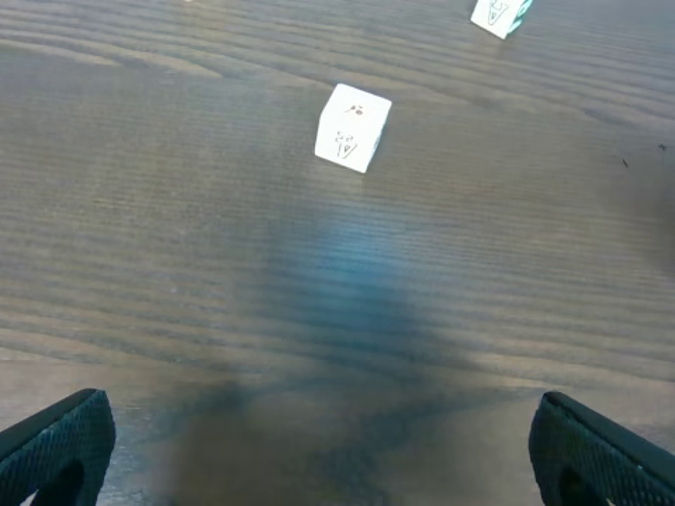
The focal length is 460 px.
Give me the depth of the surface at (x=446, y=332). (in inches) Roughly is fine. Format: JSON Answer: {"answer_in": 8}
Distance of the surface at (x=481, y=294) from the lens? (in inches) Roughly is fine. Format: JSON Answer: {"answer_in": 9}
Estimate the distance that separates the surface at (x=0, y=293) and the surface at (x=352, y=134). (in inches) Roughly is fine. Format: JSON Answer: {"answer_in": 7}
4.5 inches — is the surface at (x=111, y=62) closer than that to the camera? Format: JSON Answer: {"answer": false}
